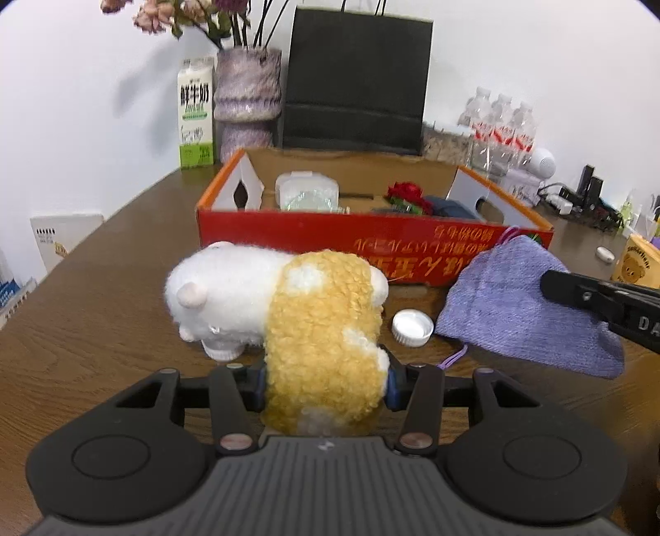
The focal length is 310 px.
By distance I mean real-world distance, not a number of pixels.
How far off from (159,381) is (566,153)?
37.61 inches

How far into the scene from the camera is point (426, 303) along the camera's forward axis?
0.254 metres

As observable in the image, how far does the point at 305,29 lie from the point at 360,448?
1.975 ft

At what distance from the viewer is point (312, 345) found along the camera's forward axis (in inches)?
4.52

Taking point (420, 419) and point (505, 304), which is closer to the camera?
point (420, 419)

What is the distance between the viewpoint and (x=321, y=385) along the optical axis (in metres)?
0.106

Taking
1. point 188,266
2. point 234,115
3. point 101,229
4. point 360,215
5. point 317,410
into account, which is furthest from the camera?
point 234,115

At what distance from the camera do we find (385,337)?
0.719 feet

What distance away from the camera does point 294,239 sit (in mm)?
227

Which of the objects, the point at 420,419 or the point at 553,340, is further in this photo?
the point at 553,340

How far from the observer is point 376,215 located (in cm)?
22.1

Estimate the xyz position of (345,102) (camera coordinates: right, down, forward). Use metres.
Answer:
(0.032, -0.316, 0.499)

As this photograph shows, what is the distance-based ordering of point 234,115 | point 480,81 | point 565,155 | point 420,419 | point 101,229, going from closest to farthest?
point 420,419 → point 101,229 → point 234,115 → point 480,81 → point 565,155

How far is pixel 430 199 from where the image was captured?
38.9cm

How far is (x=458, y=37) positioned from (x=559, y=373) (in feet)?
2.242

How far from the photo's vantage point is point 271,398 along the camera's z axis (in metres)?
0.109

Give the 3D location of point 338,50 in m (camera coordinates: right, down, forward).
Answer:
(0.018, -0.405, 0.443)

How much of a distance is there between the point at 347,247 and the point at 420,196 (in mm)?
174

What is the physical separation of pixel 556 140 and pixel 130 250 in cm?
93.9

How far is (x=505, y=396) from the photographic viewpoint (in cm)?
7.9

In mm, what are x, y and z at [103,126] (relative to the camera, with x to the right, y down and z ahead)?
(-603, -402, 593)

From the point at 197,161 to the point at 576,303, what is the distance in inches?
25.80
